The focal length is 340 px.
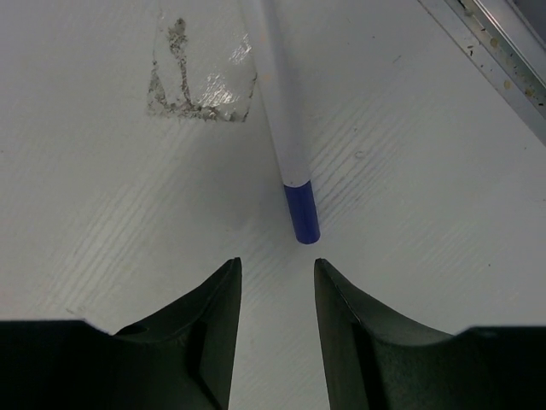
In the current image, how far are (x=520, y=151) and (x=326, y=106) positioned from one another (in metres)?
0.102

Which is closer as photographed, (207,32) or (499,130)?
(207,32)

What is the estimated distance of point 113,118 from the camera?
14.9 cm

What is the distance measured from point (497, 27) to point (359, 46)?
0.221ft

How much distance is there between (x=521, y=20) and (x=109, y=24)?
0.603ft

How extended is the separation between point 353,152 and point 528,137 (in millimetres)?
89

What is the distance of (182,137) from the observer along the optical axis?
0.154m

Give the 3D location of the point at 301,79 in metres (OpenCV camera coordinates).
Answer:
(0.010, -0.058, 0.149)

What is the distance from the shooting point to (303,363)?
0.646 ft

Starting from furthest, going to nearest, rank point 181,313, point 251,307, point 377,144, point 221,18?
point 251,307, point 377,144, point 221,18, point 181,313

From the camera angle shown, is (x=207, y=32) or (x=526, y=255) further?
(x=526, y=255)

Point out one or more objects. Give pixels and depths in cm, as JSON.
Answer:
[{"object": "blue cap", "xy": [302, 212], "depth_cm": 15.9}]

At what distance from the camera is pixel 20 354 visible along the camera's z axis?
3.3 cm

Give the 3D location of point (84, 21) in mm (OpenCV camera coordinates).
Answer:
(-81, -78, 137)

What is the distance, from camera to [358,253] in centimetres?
17.7

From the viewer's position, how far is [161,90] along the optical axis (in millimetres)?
147

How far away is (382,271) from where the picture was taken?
18.1cm

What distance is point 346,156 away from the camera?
0.161 metres
